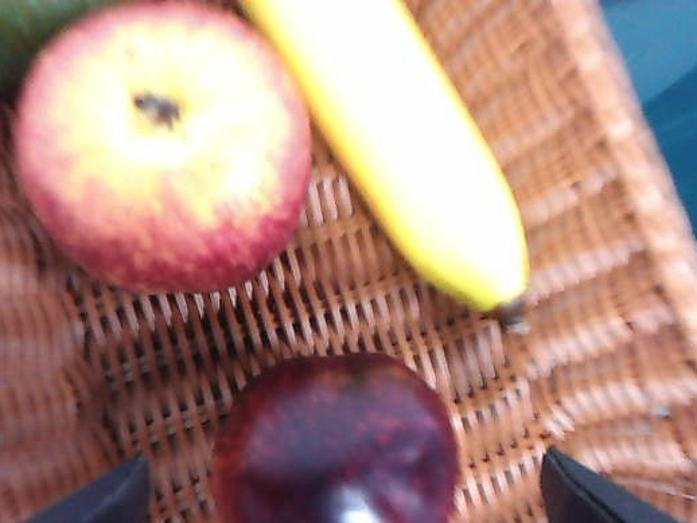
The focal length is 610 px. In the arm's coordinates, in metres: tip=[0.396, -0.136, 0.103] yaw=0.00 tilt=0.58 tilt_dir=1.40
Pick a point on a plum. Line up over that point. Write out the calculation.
Plum: pixel (338, 471)
Going straight down, the gripper lands at: (348, 469)
Gap right in the picture ≈ -0.002 m
Gap up in the picture ≈ 0.000 m
Picture right, in the arm's axes = (cos(yaw), sin(yaw)) = (cos(0.00), sin(0.00)) = (1.000, 0.000)
Picture up, in the arm's axes = (-sin(yaw), cos(yaw)) = (0.000, 1.000)
Move = gap right × picture right + gap up × picture up = -0.002 × (1.000, 0.000) + 0.000 × (0.000, 1.000) = (-0.002, 0.000) m
New position = tip + move = (0.396, -0.136) + (-0.002, 0.000) = (0.394, -0.136) m
Length of the move = √((-0.002)² + 0.000²) = 0.002 m
Lined up to begin with (within 0.02 m)? 0.002 < 0.02, so yes
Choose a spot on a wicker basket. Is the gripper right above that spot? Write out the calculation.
Wicker basket: pixel (662, 336)
Going straight down, the gripper lands at: (348, 469)
Gap right in the picture ≈ 0.086 m
Gap up in the picture ≈ 0.034 m
Picture right, in the arm's axes = (cos(yaw), sin(yaw)) = (cos(0.00), sin(0.00)) = (1.000, 0.000)
Picture up, in the arm's axes = (-sin(yaw), cos(yaw)) = (0.000, 1.000)
Move = gap right × picture right + gap up × picture up = 0.086 × (1.000, 0.000) + 0.034 × (0.000, 1.000) = (0.086, 0.034) m
New position = tip + move = (0.396, -0.136) + (0.086, 0.034) = (0.482, -0.102) m
Length of the move = √(0.086² + 0.034²) = 0.092 m
Lined up (within 0.02 m)? 0.092 ≥ 0.02, so no
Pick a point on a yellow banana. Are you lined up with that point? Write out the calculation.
Yellow banana: pixel (392, 149)
Going straight down, the gripper lands at: (348, 469)
Gap right in the picture ≈ 0.015 m
Gap up in the picture ≈ 0.086 m
Picture right, in the arm's axes = (cos(yaw), sin(yaw)) = (cos(0.00), sin(0.00)) = (1.000, 0.000)
Picture up, in the arm's axes = (-sin(yaw), cos(yaw)) = (0.000, 1.000)
Move = gap right × picture right + gap up × picture up = 0.015 × (1.000, 0.000) + 0.086 × (0.000, 1.000) = (0.015, 0.086) m
New position = tip + move = (0.396, -0.136) + (0.015, 0.086) = (0.411, -0.050) m
Length of the move = √(0.015² + 0.086²) = 0.087 m
Lined up (within 0.02 m)? 0.087 ≥ 0.02, so no
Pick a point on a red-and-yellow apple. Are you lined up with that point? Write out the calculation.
Red-and-yellow apple: pixel (164, 141)
Going straight down, the gripper lands at: (348, 469)
Gap right in the picture ≈ -0.039 m
Gap up in the picture ≈ 0.069 m
Picture right, in the arm's axes = (cos(yaw), sin(yaw)) = (cos(0.00), sin(0.00)) = (1.000, 0.000)
Picture up, in the arm's axes = (-sin(yaw), cos(yaw)) = (0.000, 1.000)
Move = gap right × picture right + gap up × picture up = -0.039 × (1.000, 0.000) + 0.069 × (0.000, 1.000) = (-0.039, 0.069) m
New position = tip + move = (0.396, -0.136) + (-0.039, 0.069) = (0.357, -0.067) m
Length of the move = √((-0.039)² + 0.069²) = 0.079 m
Lined up (within 0.02 m)? 0.079 ≥ 0.02, so no
